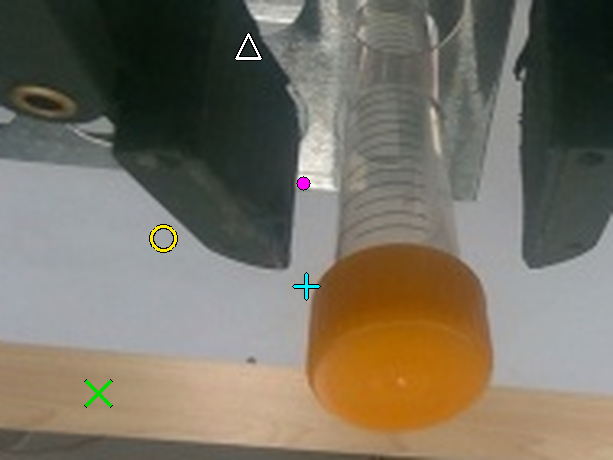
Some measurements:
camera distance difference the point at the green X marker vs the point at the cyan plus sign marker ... 9.8 cm
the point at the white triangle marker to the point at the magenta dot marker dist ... 4.5 cm
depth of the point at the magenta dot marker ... 12.9 cm
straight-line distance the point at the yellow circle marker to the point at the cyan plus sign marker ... 5.1 cm
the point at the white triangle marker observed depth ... 8.7 cm
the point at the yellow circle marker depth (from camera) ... 25.0 cm
